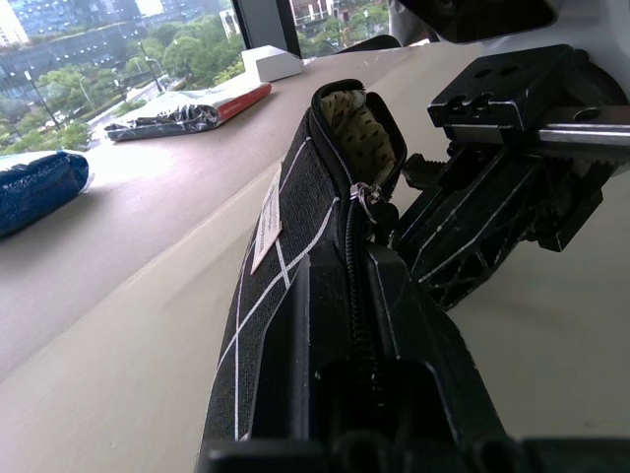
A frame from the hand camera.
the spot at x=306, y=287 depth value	71 millimetres
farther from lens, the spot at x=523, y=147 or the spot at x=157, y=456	The spot at x=157, y=456
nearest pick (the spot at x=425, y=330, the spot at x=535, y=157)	The spot at x=425, y=330
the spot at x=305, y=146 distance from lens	143 millimetres
